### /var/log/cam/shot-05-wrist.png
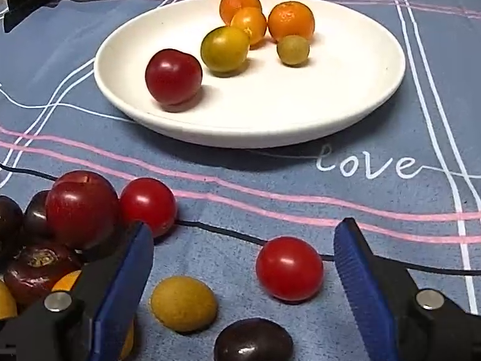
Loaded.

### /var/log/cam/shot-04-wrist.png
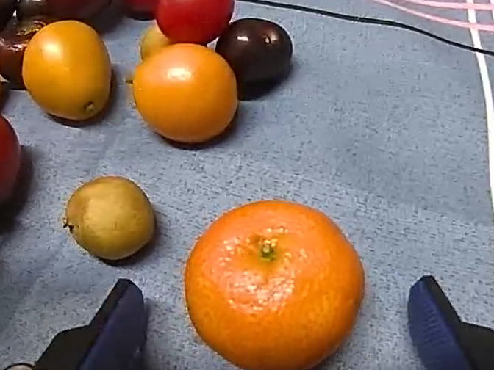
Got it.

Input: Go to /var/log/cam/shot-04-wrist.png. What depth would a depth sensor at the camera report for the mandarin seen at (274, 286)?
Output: 0.098 m
